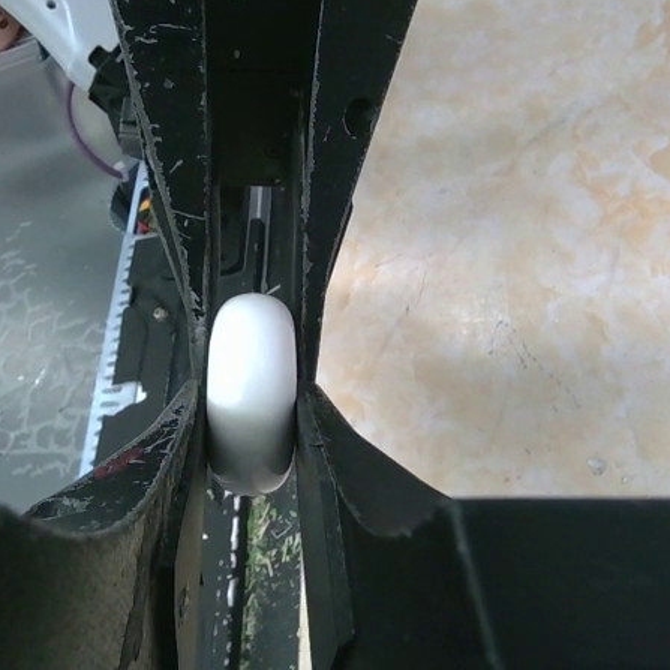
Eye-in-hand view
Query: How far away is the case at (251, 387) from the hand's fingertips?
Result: The fingertips are 21 millimetres from the case at (251, 387).
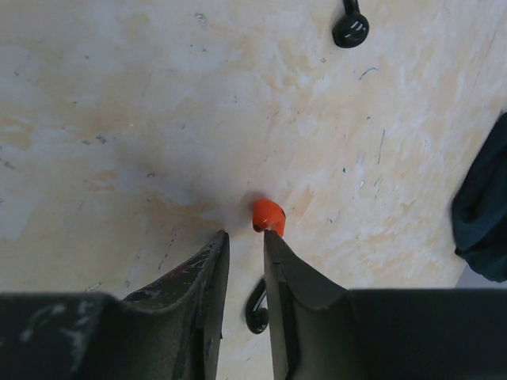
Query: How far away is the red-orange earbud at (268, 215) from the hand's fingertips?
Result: The fingertips are 15 millimetres from the red-orange earbud at (268, 215).
